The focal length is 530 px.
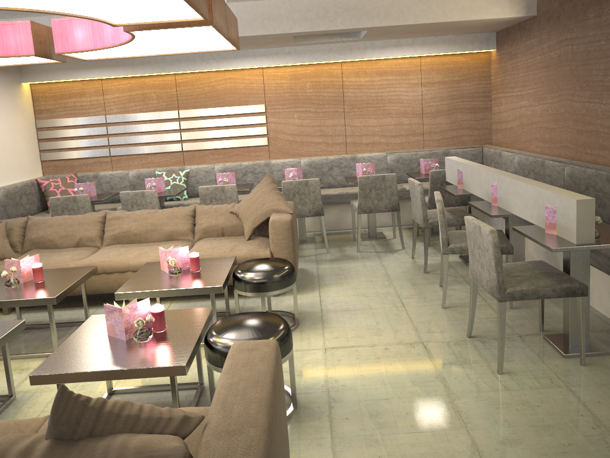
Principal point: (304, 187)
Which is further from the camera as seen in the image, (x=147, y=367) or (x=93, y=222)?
(x=93, y=222)

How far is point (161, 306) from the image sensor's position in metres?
2.54

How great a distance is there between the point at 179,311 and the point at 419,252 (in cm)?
287

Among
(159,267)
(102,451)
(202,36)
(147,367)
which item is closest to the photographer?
(102,451)

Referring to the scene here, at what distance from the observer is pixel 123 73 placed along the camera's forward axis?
6.25m

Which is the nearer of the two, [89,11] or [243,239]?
[89,11]

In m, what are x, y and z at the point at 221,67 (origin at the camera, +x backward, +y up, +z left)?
(-6.24, 1.43, 0.99)

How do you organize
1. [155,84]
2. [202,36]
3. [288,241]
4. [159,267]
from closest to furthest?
1. [202,36]
2. [159,267]
3. [288,241]
4. [155,84]

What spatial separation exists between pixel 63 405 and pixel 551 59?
16.1 ft

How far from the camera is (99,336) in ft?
8.38

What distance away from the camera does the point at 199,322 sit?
2.63 m

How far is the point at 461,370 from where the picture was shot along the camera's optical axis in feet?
9.20

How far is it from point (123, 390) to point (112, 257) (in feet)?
4.87

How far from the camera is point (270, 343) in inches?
72.7

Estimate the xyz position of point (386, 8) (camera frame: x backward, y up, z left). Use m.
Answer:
(-5.09, 1.73, -0.79)

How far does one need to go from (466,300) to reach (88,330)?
8.26 ft

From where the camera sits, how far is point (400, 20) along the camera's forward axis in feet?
16.8

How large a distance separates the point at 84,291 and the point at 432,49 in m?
4.60

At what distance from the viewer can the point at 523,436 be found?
87.6 inches

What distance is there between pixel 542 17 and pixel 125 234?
4305mm

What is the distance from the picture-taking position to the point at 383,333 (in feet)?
10.9

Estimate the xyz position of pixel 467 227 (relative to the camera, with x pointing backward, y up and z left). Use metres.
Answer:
(-3.01, -0.23, -0.93)

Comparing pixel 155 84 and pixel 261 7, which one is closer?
pixel 261 7
